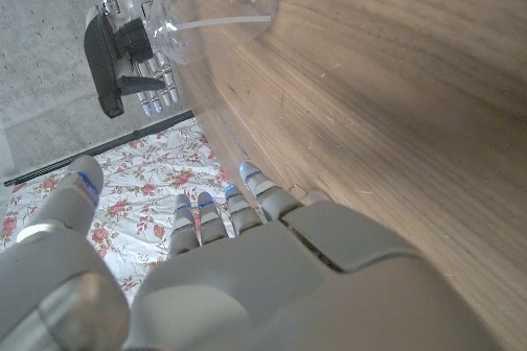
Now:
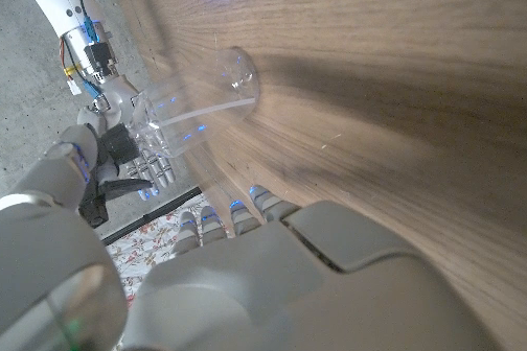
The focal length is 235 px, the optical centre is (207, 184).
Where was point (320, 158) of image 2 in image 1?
[317, 86]
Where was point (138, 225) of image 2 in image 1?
[128, 139]
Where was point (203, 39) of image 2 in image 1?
out of view
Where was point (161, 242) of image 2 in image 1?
[150, 159]
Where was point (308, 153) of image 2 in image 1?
[309, 80]
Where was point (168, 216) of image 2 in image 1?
[159, 135]
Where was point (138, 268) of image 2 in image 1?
[127, 180]
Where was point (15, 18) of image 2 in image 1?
out of view
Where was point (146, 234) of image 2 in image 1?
[136, 149]
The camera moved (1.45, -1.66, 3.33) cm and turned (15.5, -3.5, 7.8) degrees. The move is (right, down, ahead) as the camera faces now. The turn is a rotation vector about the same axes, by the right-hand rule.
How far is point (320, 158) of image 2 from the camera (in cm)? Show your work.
Match in image 1: (317, 86)
Lens distortion: small, but non-square pixels can throw off triangulation
Depth by eye ≈ 18.2 cm
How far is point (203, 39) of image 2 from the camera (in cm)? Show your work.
Match in image 1: out of view, so can't triangulate
Depth by eye ≈ 28.0 cm
